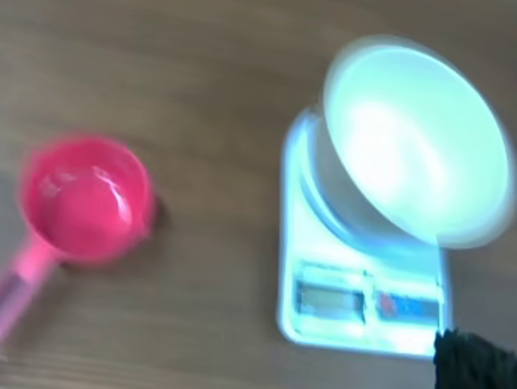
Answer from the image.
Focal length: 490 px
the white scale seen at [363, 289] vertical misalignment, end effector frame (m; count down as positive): 0.180
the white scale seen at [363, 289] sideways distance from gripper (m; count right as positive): 0.114
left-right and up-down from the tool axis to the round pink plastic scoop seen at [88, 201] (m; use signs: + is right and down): -0.102, 0.104
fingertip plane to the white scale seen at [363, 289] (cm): 24.4
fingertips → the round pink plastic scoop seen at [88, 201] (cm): 29.1
